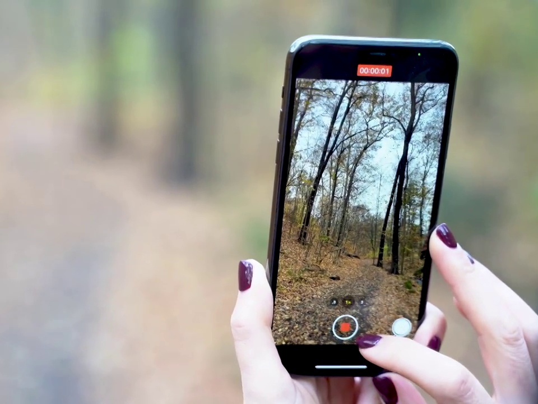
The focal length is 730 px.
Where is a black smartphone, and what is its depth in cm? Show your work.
Location: (355, 194)
Endpoints: (327, 375), (381, 38)
Size in pixels = sqrt((381 - 327)^2 + (375 - 38)^2) = 341 px
Physical size: about 14.9 cm
Distance from the camera = focal length * physical size / size in pixels = 730 * 14.9 / 341 = 31.9 cm
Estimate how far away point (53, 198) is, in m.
0.415
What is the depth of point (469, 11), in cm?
40.6
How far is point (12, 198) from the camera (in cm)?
40.8
